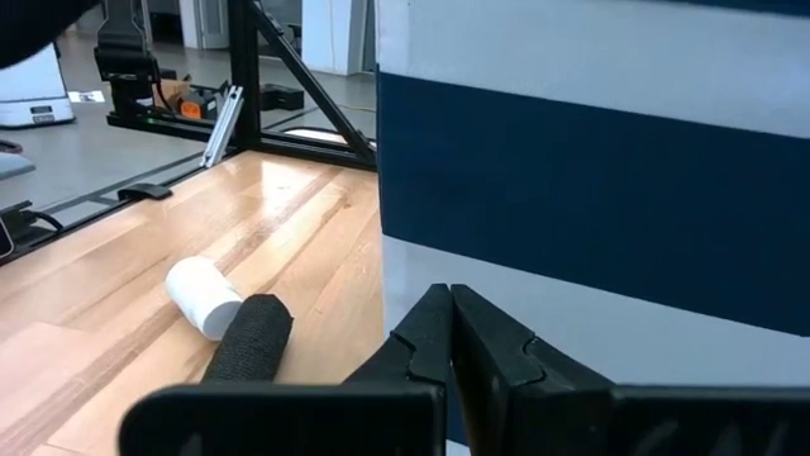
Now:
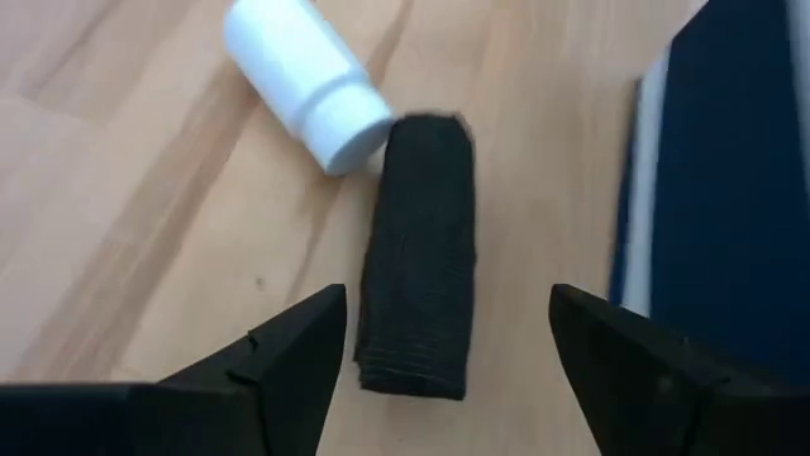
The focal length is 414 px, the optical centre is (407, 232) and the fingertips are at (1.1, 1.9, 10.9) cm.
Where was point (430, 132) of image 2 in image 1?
[256, 301]
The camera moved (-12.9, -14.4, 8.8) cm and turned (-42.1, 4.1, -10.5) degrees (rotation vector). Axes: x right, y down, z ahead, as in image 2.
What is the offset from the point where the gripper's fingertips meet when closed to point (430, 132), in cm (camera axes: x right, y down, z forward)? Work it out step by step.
Match in image 1: (256, 301)
Lens distortion: small
Corrected for the turn = (256, 301) rotated by (42.1, -4.1, 10.5) degrees = (206, -79)
Disparity in x = 206 - 430 = -224 px
Pixels from centre = 206 - 407 = -201 px
Depth = (focal length * move right - pixels from centre * move ahead) / disparity = (414 * (-12.9) - (-201) * 8.8) / (-224) = (-5340.6 - (-1768.8)) / (-224) = -3571.8 / (-224) = 15.9 cm
Right of the camera = (x - centre x) * depth / focal length = (430 - 407) * 15.9 / 414 = 0.9 cm
Down from the camera = (y - centre y) * depth / focal length = (132 - 232) * 15.9 / 414 = -3.8 cm
Offset = (right, down, depth) - fingertips = (0.9, -3.8, 15.9) - (1.1, 1.9, 10.9) = (-0.2, -5.7, 5.0) cm
Between the fingers? no
